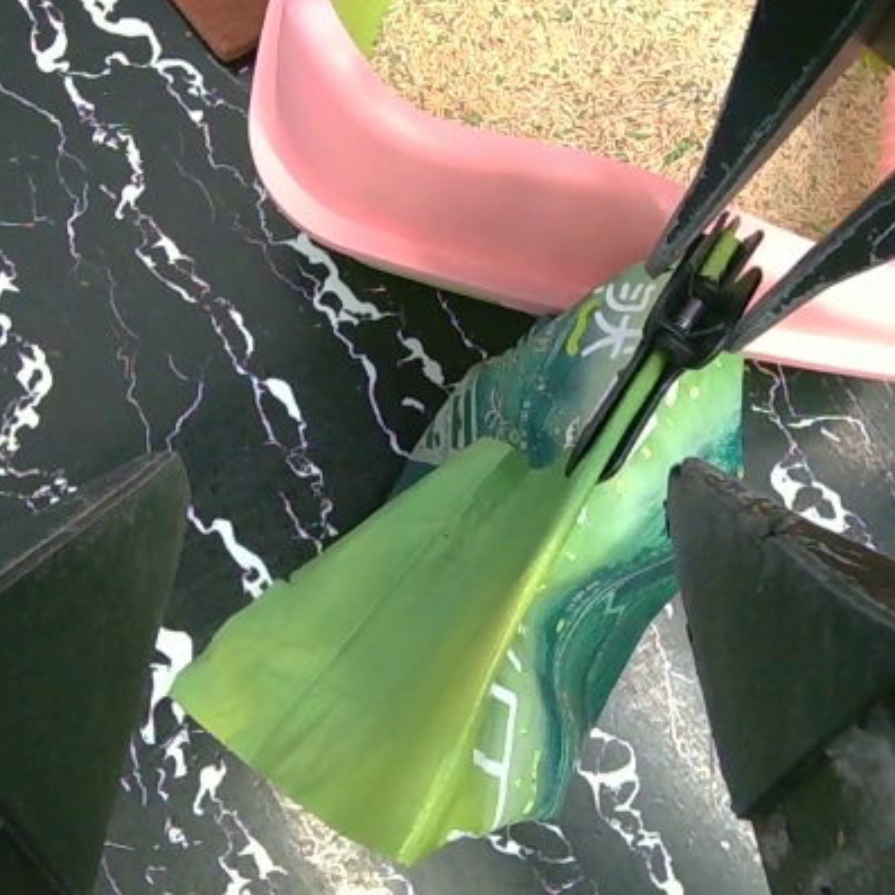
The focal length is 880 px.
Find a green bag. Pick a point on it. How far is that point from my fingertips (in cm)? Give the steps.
Where the fingertips would meet: pixel (420, 476), depth: about 14.9 cm
Green bag: pixel (415, 686), depth: about 23.4 cm
Forward = object depth - fingertip depth = 23.4 - 14.9 = 8.5 cm
Right of the fingertips: about -0.2 cm
Down from the fingertips: about 6.7 cm
Total distance = sqrt(forward^2 + right^2 + down^2) = sqrt(8.5^2 + (-0.2)^2 + 6.7^2) = 10.8 cm
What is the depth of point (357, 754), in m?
0.230
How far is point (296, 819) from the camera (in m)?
0.385
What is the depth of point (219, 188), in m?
0.469
